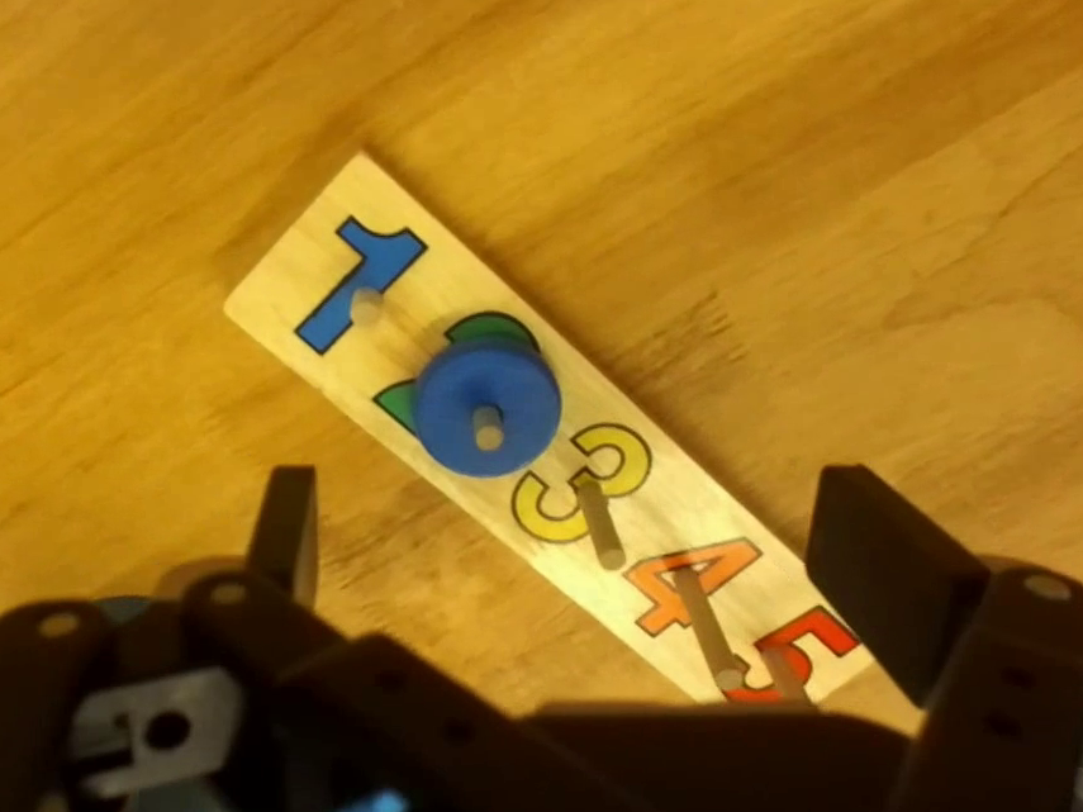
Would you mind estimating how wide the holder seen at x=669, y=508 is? 5 cm
